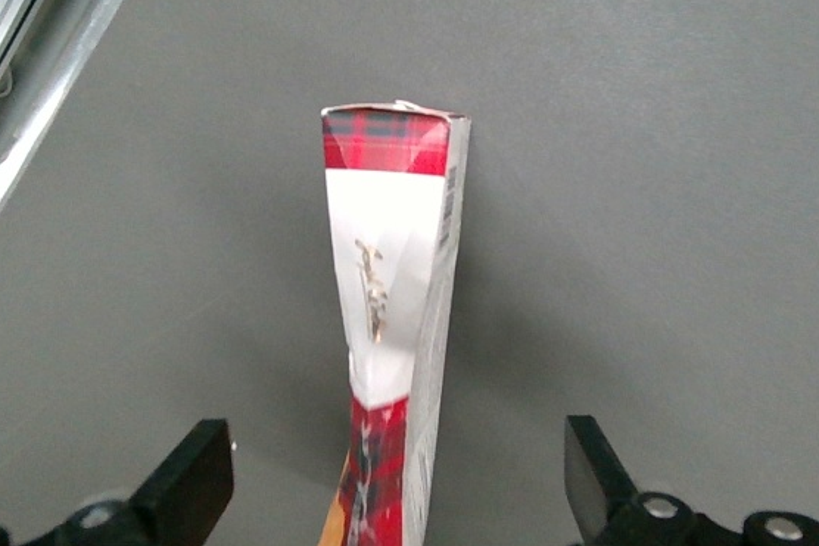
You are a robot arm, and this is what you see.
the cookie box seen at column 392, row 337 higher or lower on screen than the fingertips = higher
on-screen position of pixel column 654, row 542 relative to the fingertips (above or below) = below
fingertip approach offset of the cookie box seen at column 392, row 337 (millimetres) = 23
